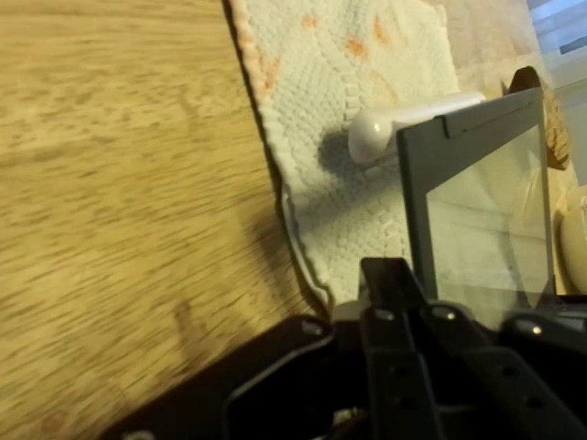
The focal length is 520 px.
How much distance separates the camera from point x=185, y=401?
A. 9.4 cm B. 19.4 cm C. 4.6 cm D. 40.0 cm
A.
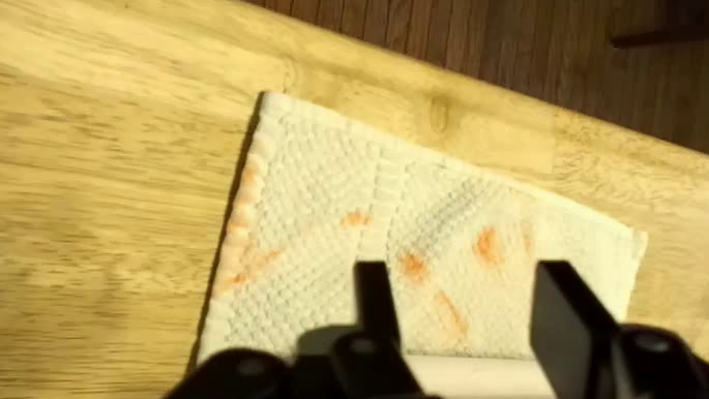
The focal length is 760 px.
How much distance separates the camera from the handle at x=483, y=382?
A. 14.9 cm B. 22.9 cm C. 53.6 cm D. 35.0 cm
D.
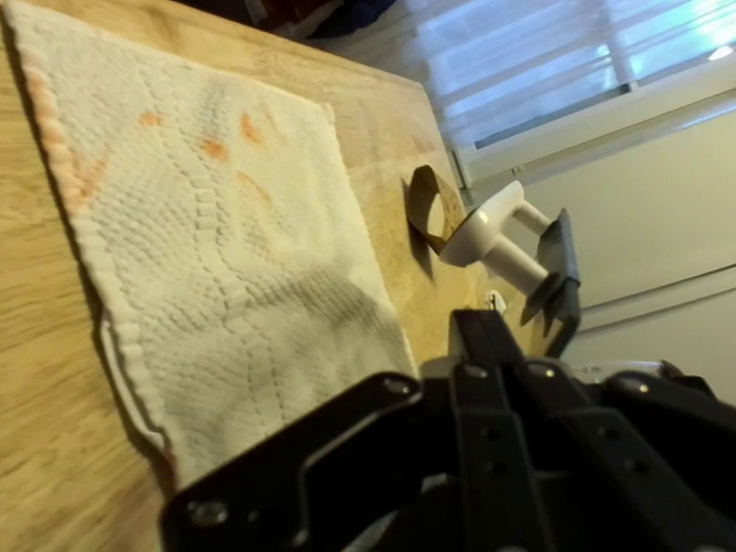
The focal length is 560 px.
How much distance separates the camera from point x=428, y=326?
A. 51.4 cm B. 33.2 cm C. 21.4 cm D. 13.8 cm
A.
